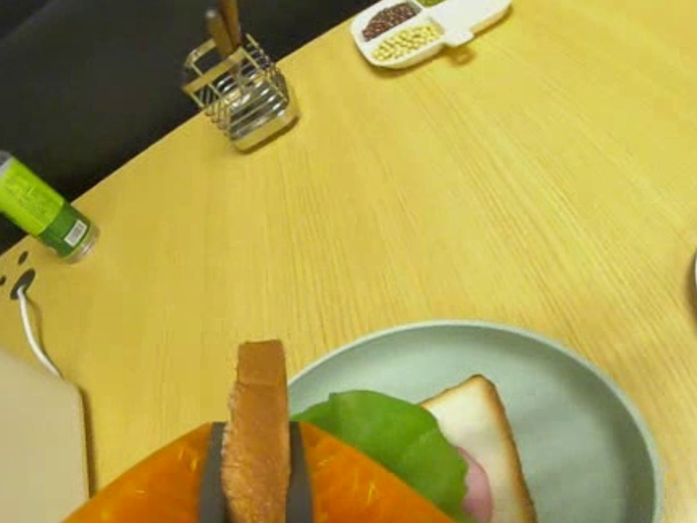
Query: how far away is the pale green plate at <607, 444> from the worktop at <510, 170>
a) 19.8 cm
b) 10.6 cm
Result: a) 19.8 cm
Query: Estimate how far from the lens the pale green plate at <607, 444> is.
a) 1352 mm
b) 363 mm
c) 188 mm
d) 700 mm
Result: c) 188 mm
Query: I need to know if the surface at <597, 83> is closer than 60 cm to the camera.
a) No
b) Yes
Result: b) Yes
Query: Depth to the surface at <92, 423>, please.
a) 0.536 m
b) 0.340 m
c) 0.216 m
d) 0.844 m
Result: b) 0.340 m
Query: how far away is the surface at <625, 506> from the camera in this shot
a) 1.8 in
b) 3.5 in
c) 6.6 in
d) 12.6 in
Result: c) 6.6 in
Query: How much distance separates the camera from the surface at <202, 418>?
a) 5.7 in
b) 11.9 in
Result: b) 11.9 in
